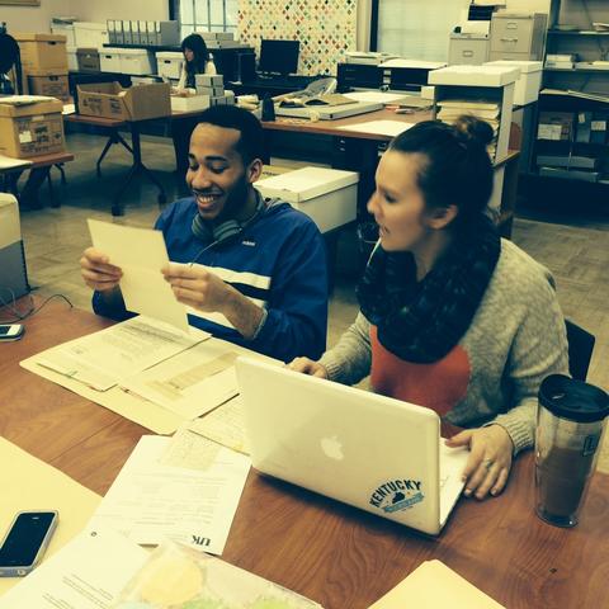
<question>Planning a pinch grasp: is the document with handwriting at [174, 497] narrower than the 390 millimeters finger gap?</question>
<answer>Yes.</answer>
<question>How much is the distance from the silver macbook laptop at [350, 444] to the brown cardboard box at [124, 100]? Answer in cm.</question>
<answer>Approximately 370 centimeters.</answer>
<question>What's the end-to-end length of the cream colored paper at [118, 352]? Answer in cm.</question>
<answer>Approximately 30 centimeters.</answer>
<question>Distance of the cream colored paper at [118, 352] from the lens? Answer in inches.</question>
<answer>Approximately 73 inches.</answer>
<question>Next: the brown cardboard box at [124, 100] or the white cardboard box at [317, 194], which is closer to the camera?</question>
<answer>The white cardboard box.</answer>
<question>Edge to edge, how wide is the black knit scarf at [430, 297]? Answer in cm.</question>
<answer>Approximately 25 centimeters.</answer>
